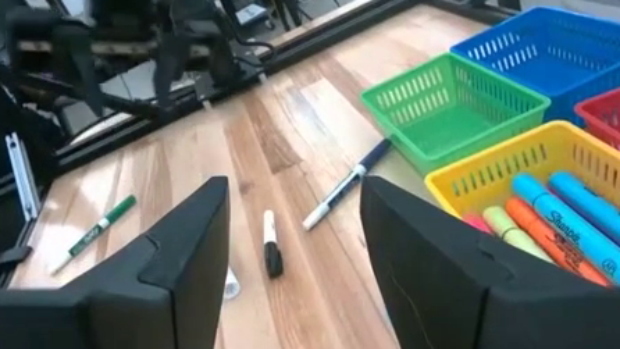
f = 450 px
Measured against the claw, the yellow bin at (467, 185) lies right.
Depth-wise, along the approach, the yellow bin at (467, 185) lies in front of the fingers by 21 cm.
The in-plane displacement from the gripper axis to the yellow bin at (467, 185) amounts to 15 cm right and 12 cm down.
